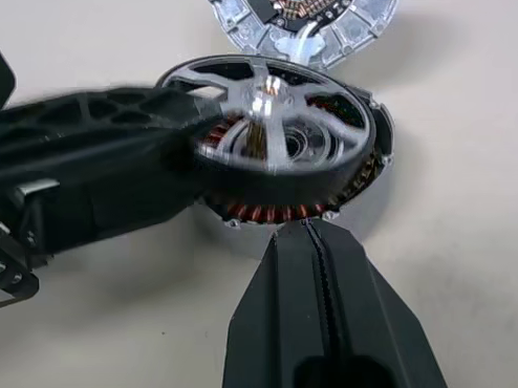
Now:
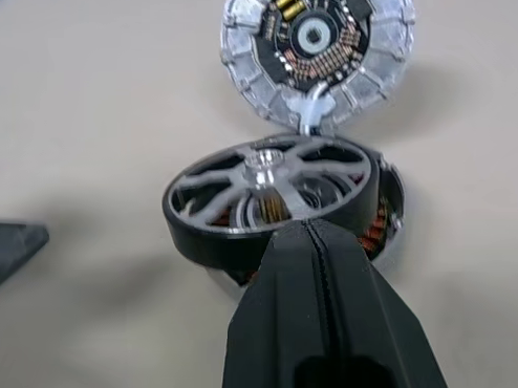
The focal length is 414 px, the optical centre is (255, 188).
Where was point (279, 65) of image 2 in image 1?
[267, 3]
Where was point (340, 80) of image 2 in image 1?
[330, 19]
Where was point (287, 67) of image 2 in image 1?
[276, 6]
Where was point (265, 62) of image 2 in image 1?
[253, 0]
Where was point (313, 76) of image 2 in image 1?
[302, 14]
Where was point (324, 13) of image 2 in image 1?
out of view
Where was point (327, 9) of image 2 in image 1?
out of view
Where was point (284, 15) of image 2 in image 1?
out of view
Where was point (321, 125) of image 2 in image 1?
[310, 66]
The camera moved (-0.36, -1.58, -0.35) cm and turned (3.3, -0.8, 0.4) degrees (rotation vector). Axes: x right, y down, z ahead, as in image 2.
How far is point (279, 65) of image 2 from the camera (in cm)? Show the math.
Match in image 1: (267, 3)
Lens distortion: small
Without the rotation = (267, 3) rotated by (-3.3, 0.8, -0.4) degrees = (271, 31)
Disparity in y = 31 − 65 = -34 px
Pixels from centre = 31 − 188 = -157 px
Depth = (focal length × move down − pixels from centre × move ahead) ÷ disparity = (414 × (-1.58) − (-157) × (-0.35)) ÷ (-34) = (-654.12 − 54.95) ÷ (-34) = -709.07 ÷ (-34) = 20.9 cm
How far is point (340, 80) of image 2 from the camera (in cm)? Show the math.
Match in image 1: (330, 19)
Lens distortion: small
Without the rotation = (330, 19) rotated by (-3.3, 0.8, -0.4) degrees = (333, 45)
Disparity in y = 45 − 80 = -35 px
Pixels from centre = 45 − 188 = -143 px
Depth = (focal length × move down − pixels from centre × move ahead) ÷ disparity = (414 × (-1.58) − (-143) × (-0.35)) ÷ (-35) = (-654.12 − 50.05) ÷ (-35) = -704.17 ÷ (-35) = 20.1 cm
